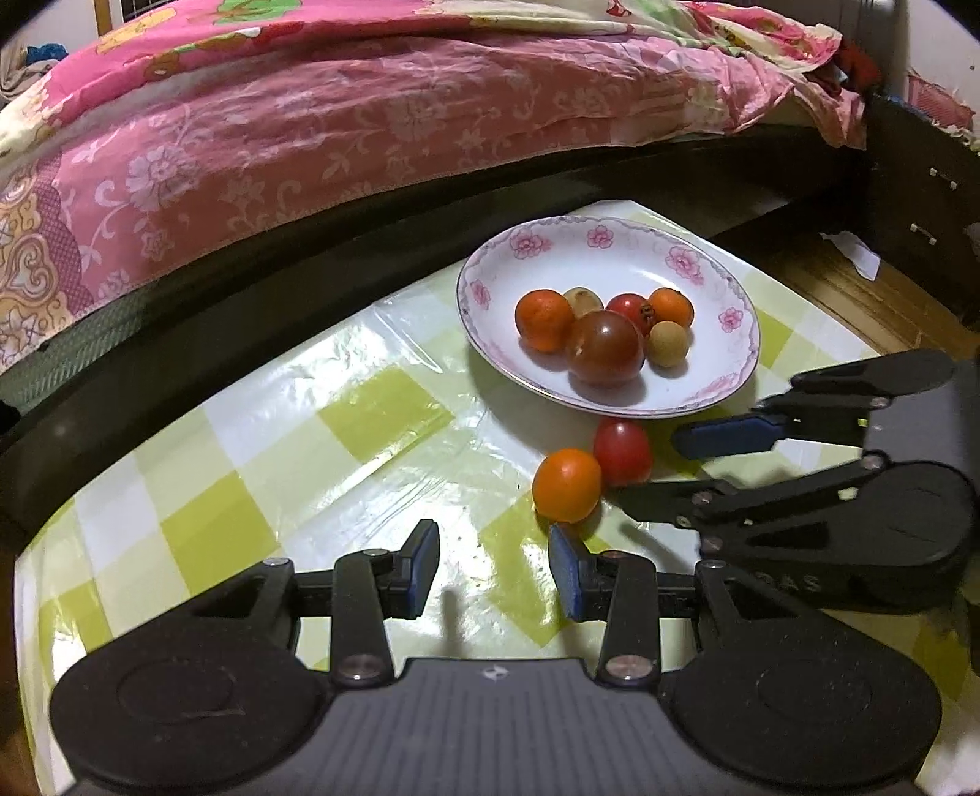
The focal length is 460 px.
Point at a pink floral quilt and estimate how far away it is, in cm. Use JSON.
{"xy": [368, 123], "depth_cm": 22.8}
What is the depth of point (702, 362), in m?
0.250
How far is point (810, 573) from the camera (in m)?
0.094
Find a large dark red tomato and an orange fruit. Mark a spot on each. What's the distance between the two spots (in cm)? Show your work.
Large dark red tomato: at (605, 348), depth ~ 21.6 cm
Orange fruit: at (567, 485), depth ~ 18.8 cm
Difference across the image ~ 6.7 cm
Depth difference = 21.6 - 18.8 = 2.8 cm
Straight-line distance = sqrt(difference across the image**2 + depth difference**2) = sqrt(6.7**2 + 2.8**2) = 7.3 cm
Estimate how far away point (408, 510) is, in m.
0.207
